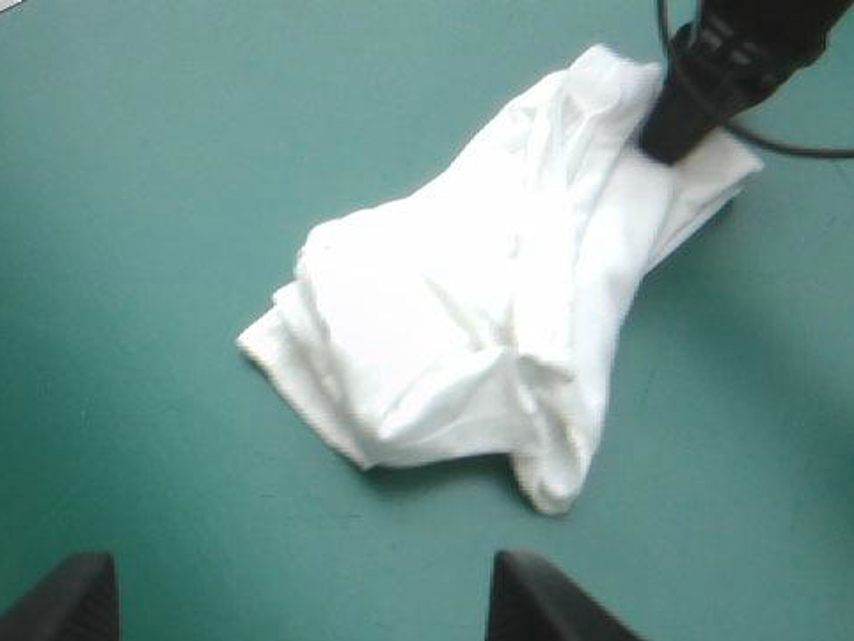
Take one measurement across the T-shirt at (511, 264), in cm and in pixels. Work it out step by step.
Physical size ≈ 26.8 cm
Edges: (375, 465), (648, 62)
Size in the image = √((648 - 375)² + (465 - 62)²) = 487 px
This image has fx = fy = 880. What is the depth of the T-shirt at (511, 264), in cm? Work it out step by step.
Depth = focal length · physical size / size in the image = 880 · 26.8 / 487 = 48.4 cm
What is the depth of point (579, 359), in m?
0.43
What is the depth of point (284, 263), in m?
0.51
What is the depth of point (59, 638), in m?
0.09
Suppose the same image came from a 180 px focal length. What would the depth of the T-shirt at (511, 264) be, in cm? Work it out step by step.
Depth = focal length · physical size / size in the image = 180 · 26.8 / 487 = 9.9 cm
